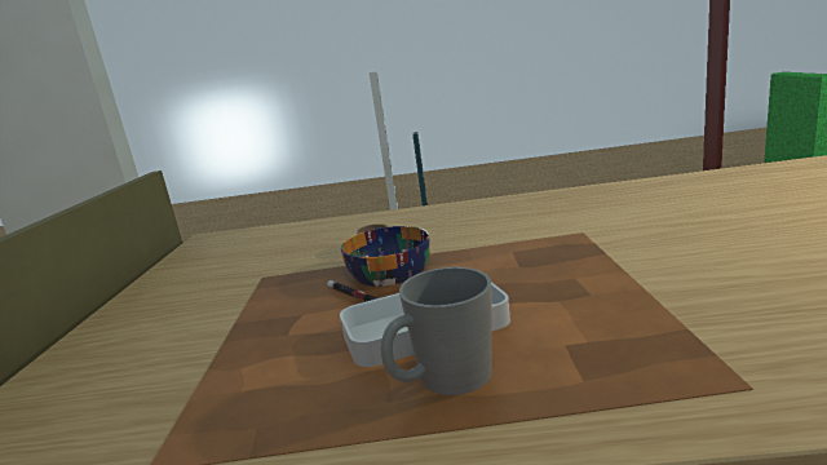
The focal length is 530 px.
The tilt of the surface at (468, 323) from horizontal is 86°.
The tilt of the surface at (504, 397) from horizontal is 0°.
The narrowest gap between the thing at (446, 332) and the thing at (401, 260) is 7.0 in.
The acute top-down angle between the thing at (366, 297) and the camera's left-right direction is 47°.
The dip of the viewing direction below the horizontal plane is 18°.
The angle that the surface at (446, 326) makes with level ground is 86°.
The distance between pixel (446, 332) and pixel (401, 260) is 10.0 in.
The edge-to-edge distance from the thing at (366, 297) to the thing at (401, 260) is 0.8 in.
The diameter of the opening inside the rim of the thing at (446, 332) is 2.9 in.
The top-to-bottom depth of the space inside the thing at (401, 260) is 1.6 in.
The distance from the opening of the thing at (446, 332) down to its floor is 3.4 in.
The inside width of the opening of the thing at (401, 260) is 4.7 in.
